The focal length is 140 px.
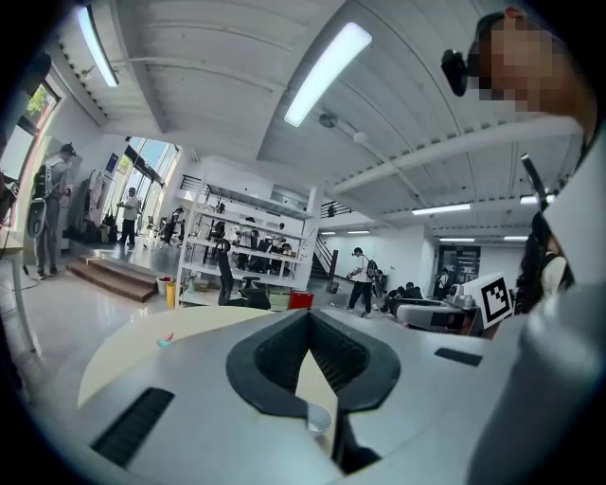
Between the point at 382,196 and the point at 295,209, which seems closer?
the point at 295,209

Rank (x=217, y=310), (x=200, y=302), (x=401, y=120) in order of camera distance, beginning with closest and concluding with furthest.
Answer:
(x=217, y=310) → (x=401, y=120) → (x=200, y=302)

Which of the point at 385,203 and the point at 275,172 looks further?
the point at 385,203

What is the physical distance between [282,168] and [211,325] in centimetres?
289.3

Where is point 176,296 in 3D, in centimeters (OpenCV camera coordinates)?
(-176.2, 77.3, 148.2)

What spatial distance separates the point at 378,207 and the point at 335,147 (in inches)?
98.53

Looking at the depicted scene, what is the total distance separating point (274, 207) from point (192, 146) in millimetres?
1960

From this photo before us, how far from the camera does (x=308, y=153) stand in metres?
2.346

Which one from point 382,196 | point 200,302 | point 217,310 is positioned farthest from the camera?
point 382,196

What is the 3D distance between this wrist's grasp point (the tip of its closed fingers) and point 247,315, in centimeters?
79.0

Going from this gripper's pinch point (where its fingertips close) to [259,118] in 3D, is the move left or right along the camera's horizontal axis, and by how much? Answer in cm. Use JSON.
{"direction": "left", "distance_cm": 66.2}

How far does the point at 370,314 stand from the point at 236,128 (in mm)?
4809

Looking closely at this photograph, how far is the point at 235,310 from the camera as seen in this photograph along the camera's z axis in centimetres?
74.3

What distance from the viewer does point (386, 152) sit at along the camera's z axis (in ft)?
5.929

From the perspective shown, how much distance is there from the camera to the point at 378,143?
66.95 inches

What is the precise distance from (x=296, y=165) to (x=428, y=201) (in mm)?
3123

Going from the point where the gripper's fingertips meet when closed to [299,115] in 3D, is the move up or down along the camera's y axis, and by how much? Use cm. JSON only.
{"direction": "up", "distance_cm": 135.4}

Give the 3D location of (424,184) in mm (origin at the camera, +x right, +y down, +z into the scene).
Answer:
(2307, -1093, 2189)

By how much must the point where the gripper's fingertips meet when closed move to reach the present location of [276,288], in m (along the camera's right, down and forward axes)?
(-0.543, 0.817, 2.374)

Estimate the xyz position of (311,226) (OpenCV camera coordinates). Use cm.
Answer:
(10.8, -27.1, 280.5)

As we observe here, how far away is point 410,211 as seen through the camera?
11.154 ft

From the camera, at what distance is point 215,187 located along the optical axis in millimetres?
1855

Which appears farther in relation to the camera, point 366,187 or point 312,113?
point 366,187

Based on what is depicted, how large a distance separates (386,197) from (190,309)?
12.926ft

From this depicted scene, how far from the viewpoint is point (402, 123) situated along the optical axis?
1.239m

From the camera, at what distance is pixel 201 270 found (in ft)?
5.519

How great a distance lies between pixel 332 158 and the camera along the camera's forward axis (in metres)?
2.330
